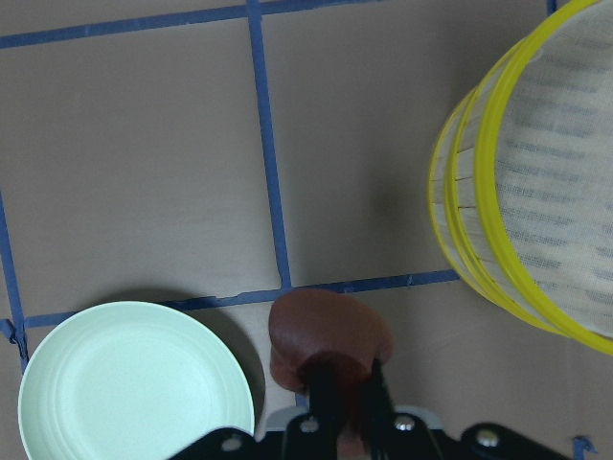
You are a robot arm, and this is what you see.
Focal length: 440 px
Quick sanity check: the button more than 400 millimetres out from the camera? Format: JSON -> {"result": null}
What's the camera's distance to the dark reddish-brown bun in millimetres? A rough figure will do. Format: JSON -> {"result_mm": 167}
